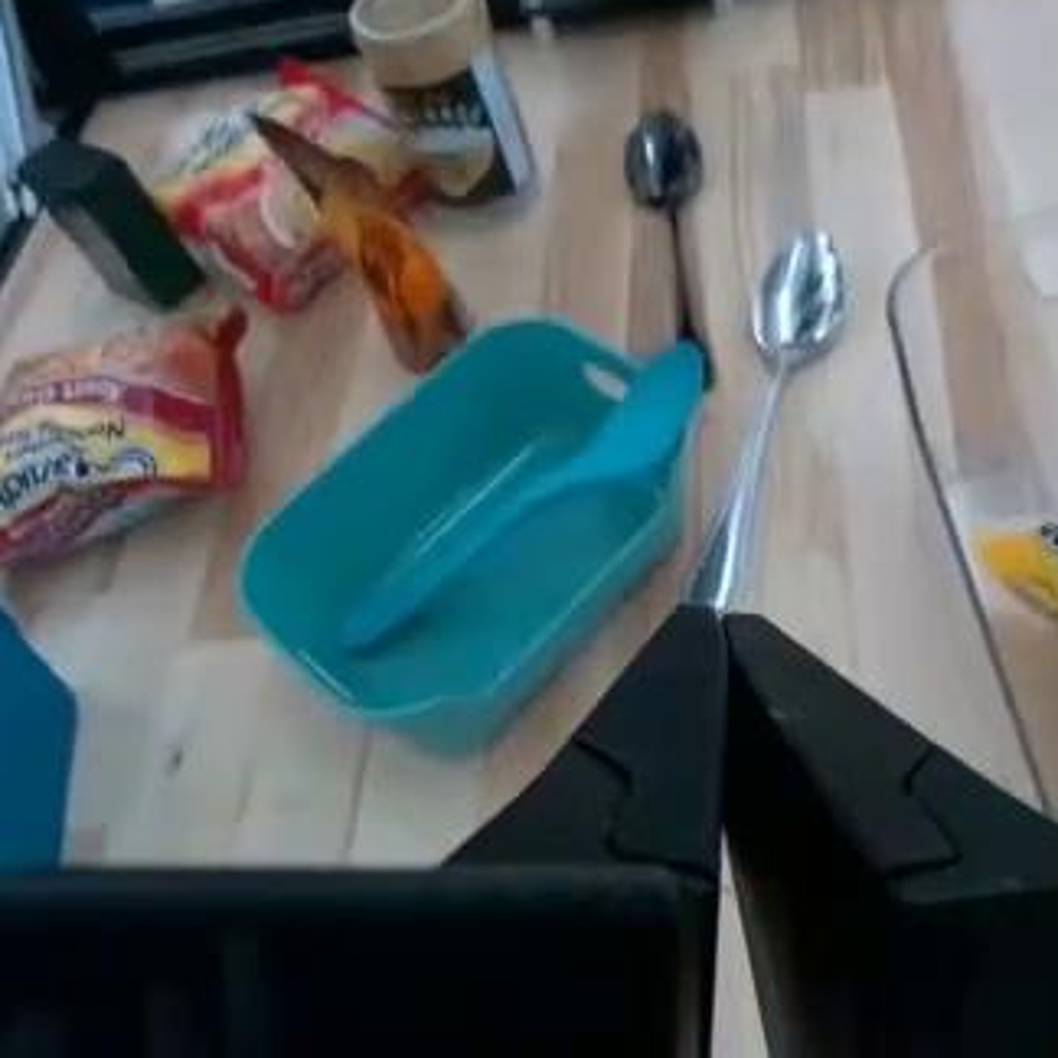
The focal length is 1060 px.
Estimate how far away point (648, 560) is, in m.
0.388
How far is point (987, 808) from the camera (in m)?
0.065
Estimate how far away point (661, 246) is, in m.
0.507
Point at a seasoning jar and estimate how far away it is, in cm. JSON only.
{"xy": [416, 14], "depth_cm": 48.8}
